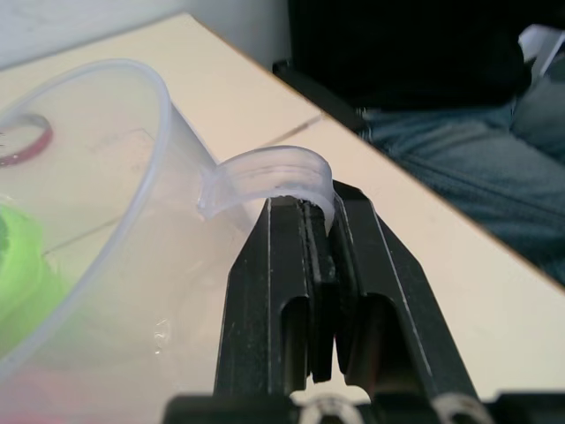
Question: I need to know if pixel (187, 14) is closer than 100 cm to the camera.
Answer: Yes.

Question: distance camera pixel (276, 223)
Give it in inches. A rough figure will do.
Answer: The camera is 3 in from pixel (276, 223).

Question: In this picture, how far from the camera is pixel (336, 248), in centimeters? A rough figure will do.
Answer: Roughly 7 cm from the viewpoint.

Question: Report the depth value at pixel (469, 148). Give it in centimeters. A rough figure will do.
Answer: 69 cm or so.

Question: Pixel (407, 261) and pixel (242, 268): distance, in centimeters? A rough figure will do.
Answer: 3 cm

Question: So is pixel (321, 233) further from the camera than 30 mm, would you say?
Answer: Yes.

